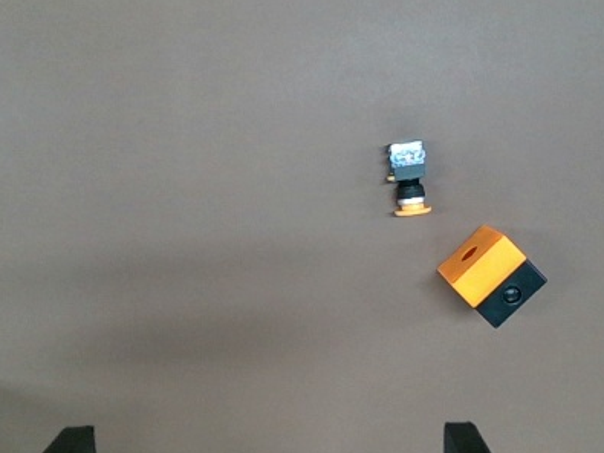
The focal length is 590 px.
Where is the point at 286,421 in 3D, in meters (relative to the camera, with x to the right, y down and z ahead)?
(-0.017, 0.224, 0.683)

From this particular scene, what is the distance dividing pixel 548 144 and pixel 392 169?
17.4 cm

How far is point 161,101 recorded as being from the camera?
2.069 ft

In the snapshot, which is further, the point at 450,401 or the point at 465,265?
the point at 450,401

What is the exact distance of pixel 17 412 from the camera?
0.688 m

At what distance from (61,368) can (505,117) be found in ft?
1.857

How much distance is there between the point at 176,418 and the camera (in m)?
0.686

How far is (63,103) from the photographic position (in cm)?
63.4

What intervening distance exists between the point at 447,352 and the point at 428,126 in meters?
0.253

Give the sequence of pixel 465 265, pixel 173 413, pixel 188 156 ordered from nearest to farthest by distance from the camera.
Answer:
pixel 465 265 → pixel 188 156 → pixel 173 413

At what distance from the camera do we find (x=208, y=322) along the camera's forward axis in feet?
2.187

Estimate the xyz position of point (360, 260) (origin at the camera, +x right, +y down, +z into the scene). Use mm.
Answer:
(64, 38, 651)

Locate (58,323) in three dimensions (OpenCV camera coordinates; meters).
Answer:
(-0.275, 0.110, 0.671)

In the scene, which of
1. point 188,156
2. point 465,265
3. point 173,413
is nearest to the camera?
point 465,265

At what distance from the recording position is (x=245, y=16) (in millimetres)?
614

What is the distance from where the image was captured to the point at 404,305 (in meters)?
0.658

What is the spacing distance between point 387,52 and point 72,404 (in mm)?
529

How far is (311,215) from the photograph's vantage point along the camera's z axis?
0.645 meters

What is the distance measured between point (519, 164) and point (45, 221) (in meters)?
0.520

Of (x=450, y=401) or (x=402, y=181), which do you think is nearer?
(x=402, y=181)

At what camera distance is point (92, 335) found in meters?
0.672

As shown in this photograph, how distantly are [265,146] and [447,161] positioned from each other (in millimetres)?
195

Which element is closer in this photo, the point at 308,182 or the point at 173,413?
the point at 308,182
